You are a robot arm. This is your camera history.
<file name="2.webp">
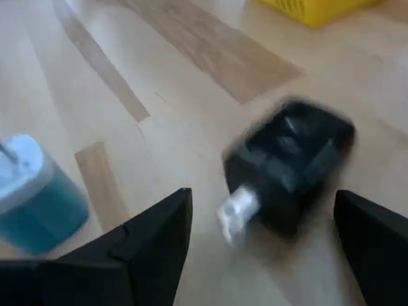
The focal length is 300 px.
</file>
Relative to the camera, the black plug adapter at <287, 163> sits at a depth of 88 millimeters.
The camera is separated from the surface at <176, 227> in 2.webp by 87 millimeters.
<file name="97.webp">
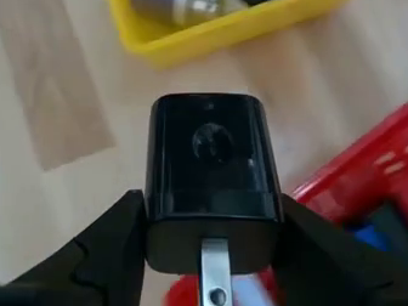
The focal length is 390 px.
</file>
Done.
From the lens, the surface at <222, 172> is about 88 millimeters away.
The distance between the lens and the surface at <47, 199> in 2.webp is 112 millimeters.
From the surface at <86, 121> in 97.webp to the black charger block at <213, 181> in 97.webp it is 167 millimeters.
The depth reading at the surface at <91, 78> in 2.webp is 206 millimeters.
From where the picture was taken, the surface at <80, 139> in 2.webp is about 165 millimeters away.
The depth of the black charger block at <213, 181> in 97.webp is 87 millimeters.
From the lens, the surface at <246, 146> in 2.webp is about 95 millimeters away.
